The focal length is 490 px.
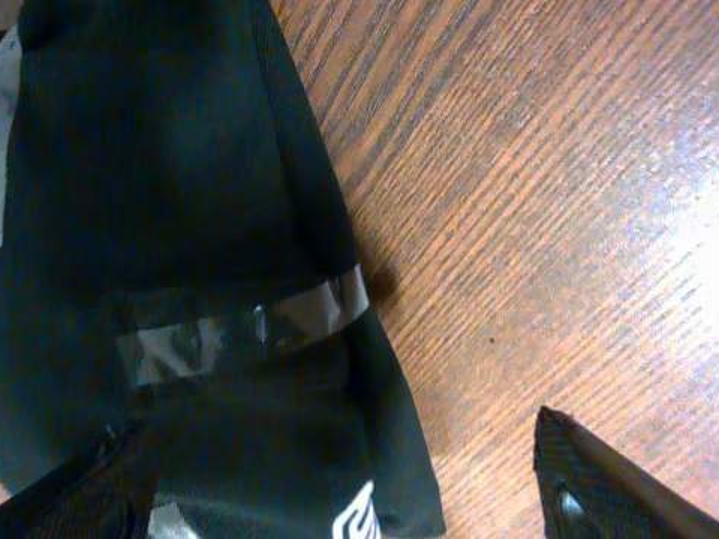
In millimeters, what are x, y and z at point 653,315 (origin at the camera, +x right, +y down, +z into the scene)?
(77, 12, 133)

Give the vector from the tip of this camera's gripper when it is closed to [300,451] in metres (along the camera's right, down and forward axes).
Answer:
(-0.007, 0.008, 0.019)

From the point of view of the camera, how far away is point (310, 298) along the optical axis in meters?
0.12

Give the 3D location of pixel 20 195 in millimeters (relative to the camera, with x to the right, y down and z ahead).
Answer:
(-81, -18, 109)

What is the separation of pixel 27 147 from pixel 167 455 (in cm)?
7.9

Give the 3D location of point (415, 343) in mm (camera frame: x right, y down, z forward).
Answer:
(16, 22, 148)

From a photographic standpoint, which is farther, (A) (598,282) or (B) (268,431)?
(A) (598,282)

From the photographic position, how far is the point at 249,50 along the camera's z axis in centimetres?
11.5

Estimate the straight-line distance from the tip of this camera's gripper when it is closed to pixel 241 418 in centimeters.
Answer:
2.6

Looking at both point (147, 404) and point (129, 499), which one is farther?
point (147, 404)

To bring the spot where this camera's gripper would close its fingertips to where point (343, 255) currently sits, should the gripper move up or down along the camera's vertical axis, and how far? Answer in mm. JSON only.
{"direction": "up", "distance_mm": 38}

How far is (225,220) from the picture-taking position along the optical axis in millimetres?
113

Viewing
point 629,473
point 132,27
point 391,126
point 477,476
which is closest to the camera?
point 629,473

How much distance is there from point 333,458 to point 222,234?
59 mm

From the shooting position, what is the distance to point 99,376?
0.363 feet

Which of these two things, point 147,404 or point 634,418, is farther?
point 634,418

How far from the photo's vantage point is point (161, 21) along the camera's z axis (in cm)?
10.8

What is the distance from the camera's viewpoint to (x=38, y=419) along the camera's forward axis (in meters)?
0.12

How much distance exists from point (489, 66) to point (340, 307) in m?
0.07

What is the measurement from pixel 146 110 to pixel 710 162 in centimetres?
13.2

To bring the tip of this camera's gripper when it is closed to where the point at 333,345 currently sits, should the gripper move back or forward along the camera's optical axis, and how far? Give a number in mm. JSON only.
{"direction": "forward", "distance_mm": 27}

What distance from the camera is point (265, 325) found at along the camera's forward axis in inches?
4.48

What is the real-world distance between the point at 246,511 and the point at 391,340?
0.206ft

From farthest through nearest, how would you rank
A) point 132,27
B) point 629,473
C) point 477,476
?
point 477,476 > point 132,27 > point 629,473

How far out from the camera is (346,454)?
11.6 centimetres

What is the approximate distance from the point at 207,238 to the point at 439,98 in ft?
0.22

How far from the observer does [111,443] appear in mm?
79
